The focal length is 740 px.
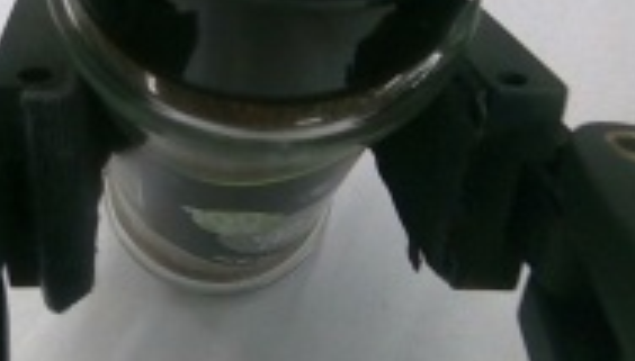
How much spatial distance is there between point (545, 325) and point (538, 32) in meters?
0.111

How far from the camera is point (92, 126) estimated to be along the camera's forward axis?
0.223 feet

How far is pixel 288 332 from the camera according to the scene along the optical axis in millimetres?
135

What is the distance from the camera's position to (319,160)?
0.066 m

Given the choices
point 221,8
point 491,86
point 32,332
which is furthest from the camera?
point 32,332

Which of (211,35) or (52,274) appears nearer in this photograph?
(211,35)

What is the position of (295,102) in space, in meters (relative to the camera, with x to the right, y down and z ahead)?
(-0.002, -0.006, 0.058)

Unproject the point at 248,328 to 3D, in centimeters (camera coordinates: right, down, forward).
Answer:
(-1.3, 2.6, 13.4)

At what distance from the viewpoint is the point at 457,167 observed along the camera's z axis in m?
0.073

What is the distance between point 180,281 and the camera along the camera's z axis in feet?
0.432

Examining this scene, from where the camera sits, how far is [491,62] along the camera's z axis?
75 millimetres

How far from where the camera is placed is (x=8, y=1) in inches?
5.80

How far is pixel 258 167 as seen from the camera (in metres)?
0.066

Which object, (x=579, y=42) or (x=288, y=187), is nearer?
(x=288, y=187)

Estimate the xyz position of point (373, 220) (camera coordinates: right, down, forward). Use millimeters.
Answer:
(10, 7, 145)

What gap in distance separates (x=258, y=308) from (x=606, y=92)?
0.086 meters

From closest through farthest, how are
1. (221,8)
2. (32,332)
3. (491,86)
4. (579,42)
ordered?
(221,8), (491,86), (32,332), (579,42)

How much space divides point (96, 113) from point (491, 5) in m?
0.118

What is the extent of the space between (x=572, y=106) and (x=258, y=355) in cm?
8.2

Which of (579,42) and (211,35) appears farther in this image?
(579,42)

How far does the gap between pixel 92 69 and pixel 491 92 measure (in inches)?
1.42

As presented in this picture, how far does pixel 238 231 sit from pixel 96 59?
36 mm

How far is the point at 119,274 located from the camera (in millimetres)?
133
